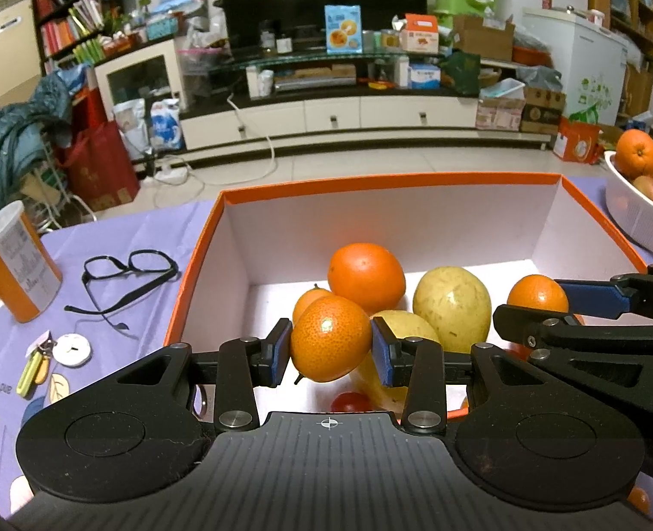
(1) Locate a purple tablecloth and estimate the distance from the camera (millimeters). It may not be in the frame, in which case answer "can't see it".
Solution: x=125, y=234, 373 mm
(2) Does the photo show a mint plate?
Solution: No.
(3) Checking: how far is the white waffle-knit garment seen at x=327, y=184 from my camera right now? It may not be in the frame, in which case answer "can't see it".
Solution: can't see it
